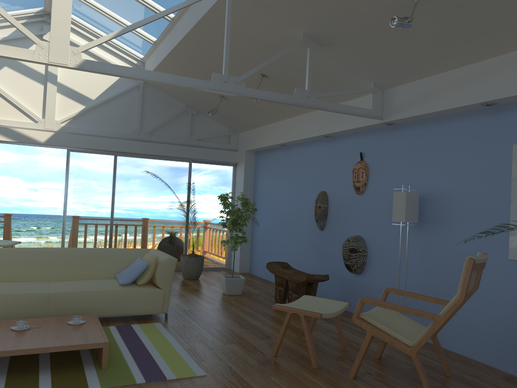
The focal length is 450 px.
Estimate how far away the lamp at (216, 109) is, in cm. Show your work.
Edge pixels: (224, 96), (210, 116)
True size ≈ 36.8 cm
Size in the image = √((224 - 210)² + (116 - 96)²) = 24 px
Distance from the camera = focal length · true size / size in the image = 450 · 36.8 / 24 = 690.0 cm
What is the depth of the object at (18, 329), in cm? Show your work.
Edge pixels: (10, 328), (31, 326)
True size ≈ 15.6 cm
Size in the image = √((31 - 10)² + (328 - 326)²) = 21 px
Distance from the camera = focal length · true size / size in the image = 450 · 15.6 / 21 = 334.3 cm
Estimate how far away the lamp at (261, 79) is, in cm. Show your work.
Edge pixels: (263, 74), (254, 101)
True size ≈ 36.1 cm
Size in the image = √((263 - 254)² + (101 - 74)²) = 28 px
Distance from the camera = focal length · true size / size in the image = 450 · 36.1 / 28 = 580.2 cm
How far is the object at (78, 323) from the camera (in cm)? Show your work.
Edge pixels: (67, 322), (85, 322)
True size ≈ 14.8 cm
Size in the image = 85 - 67 = 18 px
Distance from the camera = focal length · true size / size in the image = 450 · 14.8 / 18 = 370.0 cm
